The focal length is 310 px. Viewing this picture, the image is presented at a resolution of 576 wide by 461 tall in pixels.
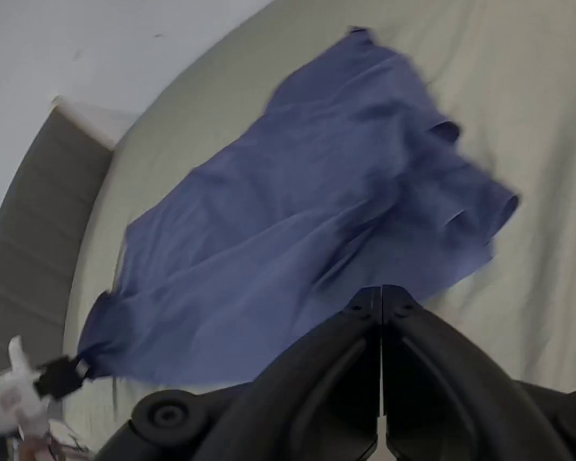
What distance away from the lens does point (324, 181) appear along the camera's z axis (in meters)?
0.312

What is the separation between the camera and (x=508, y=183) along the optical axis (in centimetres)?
19.2

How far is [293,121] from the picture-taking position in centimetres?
37.5

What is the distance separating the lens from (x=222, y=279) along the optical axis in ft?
1.196

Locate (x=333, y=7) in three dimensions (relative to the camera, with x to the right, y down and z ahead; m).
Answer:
(0.067, -0.447, 0.505)

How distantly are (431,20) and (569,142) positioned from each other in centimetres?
27.3

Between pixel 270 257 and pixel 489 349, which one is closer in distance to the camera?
pixel 489 349

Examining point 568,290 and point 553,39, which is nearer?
point 568,290

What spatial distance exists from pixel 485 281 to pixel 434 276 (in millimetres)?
38

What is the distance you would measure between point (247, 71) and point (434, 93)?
0.454 m

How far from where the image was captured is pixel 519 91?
0.669 ft

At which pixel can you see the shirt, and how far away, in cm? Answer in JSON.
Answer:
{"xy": [297, 196], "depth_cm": 33.2}

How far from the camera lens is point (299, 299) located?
0.926 ft

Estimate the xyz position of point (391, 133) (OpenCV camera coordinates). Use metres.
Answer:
(0.098, -0.093, 0.272)

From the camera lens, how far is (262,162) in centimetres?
39.3

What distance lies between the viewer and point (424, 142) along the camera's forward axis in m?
0.240

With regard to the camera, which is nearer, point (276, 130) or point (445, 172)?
point (445, 172)

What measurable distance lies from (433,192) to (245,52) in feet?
2.122
